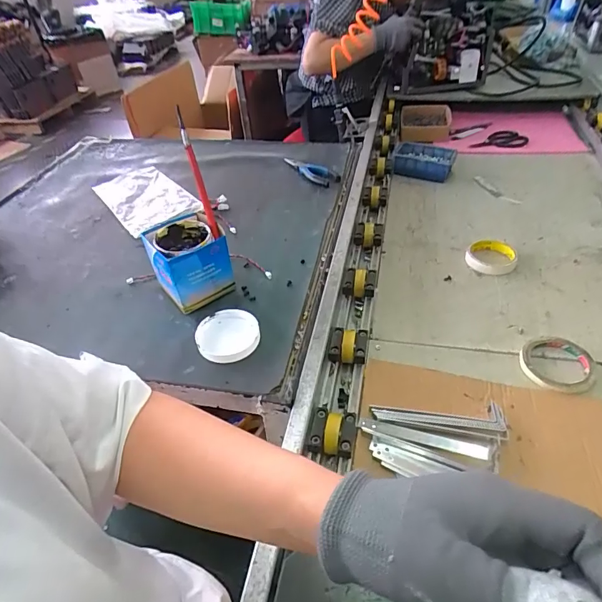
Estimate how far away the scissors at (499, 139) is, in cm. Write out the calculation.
Edge pixels: (471, 145), (525, 145)
Real size parallel to the image plane: about 15.0 cm
Size in pixels = 525 - 471 = 54 px
Focal length: about 430 px
Depth = focal length * real size / size in pixels = 430 * 15.0 / 54 = 119.4 cm
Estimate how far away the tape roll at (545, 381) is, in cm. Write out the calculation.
Edge pixels: (519, 364), (594, 364)
Real size parallel to the image plane: about 10.7 cm
Size in pixels = 594 - 519 = 75 px
Depth = focal length * real size / size in pixels = 430 * 10.7 / 75 = 61.3 cm
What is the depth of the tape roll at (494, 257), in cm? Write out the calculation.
Edge pixels: (464, 257), (517, 257)
Real size parallel to the image plane: about 10.0 cm
Size in pixels = 517 - 464 = 53 px
Depth = focal length * real size / size in pixels = 430 * 10.0 / 53 = 81.1 cm
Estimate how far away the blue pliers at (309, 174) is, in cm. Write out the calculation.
Edge pixels: (284, 161), (340, 180)
Real size parallel to the image plane: about 13.3 cm
Size in pixels = sqrt((340 - 284)^2 + (180 - 161)^2) = 59 px
Depth = focal length * real size / size in pixels = 430 * 13.3 / 59 = 96.9 cm
